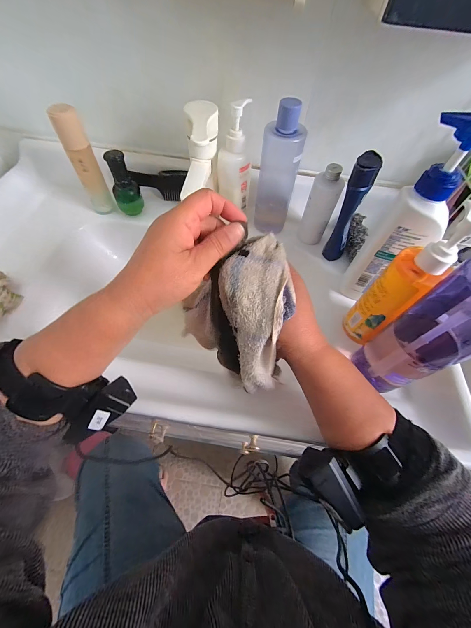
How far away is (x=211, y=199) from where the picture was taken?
8.69 inches

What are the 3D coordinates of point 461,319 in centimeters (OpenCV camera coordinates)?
(20.9, 0.6, 22.9)

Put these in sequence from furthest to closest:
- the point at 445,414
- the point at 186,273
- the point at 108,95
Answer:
the point at 108,95 → the point at 445,414 → the point at 186,273

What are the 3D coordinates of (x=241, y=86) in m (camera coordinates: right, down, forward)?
(0.009, -0.364, 0.395)

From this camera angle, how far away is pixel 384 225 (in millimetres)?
311

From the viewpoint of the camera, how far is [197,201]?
211mm

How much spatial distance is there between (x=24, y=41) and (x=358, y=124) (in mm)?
562

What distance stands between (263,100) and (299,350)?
42.5 centimetres

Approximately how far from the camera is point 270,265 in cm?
23.3

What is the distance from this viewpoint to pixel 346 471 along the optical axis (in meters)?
0.225

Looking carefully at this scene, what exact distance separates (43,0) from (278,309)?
0.560 meters

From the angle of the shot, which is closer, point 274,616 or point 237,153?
point 274,616

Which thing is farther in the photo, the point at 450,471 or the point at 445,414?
the point at 445,414

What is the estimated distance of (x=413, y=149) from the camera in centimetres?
42.6

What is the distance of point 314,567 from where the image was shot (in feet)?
0.941

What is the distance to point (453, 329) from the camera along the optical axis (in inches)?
9.34

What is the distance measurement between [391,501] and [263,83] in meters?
0.563

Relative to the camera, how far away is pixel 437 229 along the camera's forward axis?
0.934 feet

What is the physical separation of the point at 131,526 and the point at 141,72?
79.9cm

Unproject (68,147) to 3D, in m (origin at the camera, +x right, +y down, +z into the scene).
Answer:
(-0.262, -0.261, 0.388)

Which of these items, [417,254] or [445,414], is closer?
[417,254]

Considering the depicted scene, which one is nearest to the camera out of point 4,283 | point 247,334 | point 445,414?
point 247,334

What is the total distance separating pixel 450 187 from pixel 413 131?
9.50 inches
